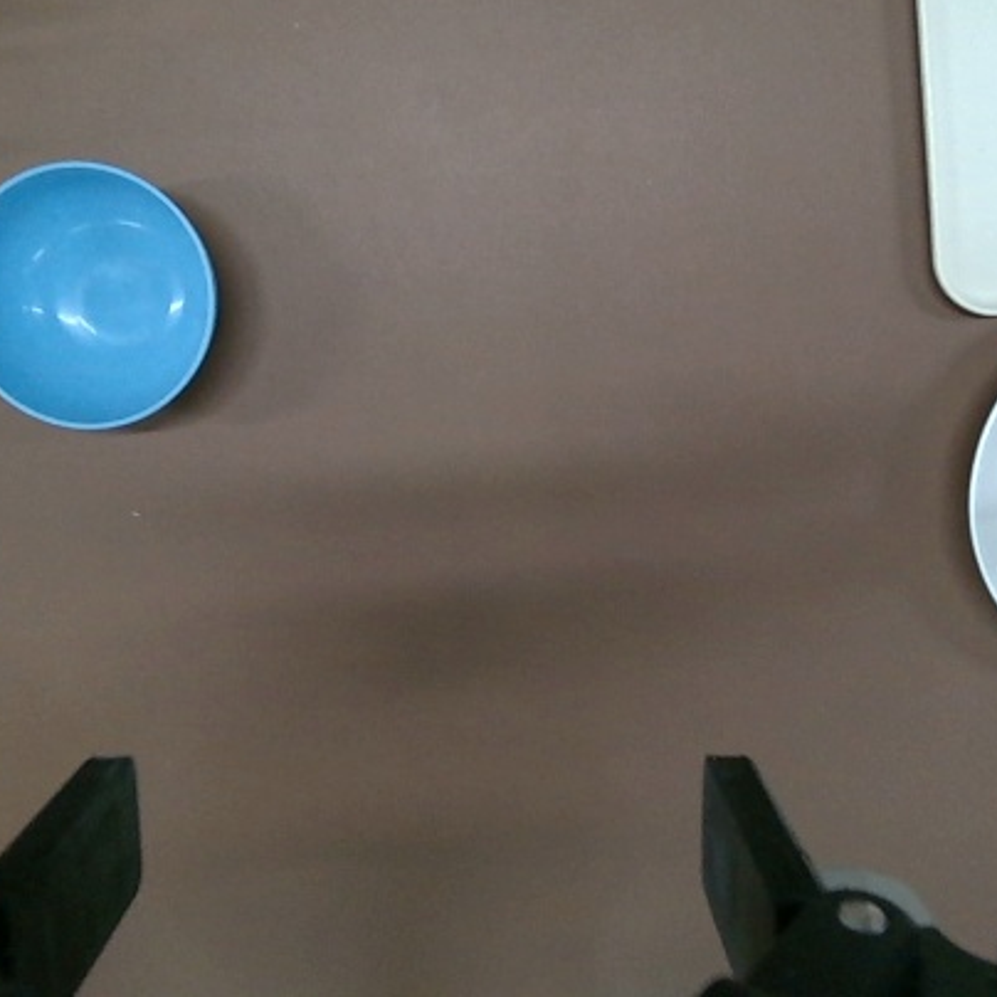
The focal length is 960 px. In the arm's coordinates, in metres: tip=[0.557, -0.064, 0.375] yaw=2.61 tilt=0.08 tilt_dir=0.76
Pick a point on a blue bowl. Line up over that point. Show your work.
Blue bowl: at (85, 292)
Spot straight below the gripper: (480, 414)
Gap right in the image: about -0.214 m
Gap up in the image: about 0.074 m
Image right, in the arm's axes = (cos(yaw), sin(yaw)) = (cos(2.61), sin(2.61)) = (-0.862, 0.507)
Image up, in the arm's axes = (-sin(yaw), cos(yaw)) = (-0.507, -0.862)
Move = gap right * image right + gap up * image up = -0.214 * (-0.862, 0.507) + 0.074 * (-0.507, -0.862) = (0.147, -0.172) m
Goal = tip + move = (0.557, -0.064) + (0.147, -0.172) = (0.704, -0.236) m
Length of the move = sqrt(0.147^2 + (-0.172)^2) = 0.226 m
Lined up already (within 0.02 m)? 0.226 >= 0.02, so no
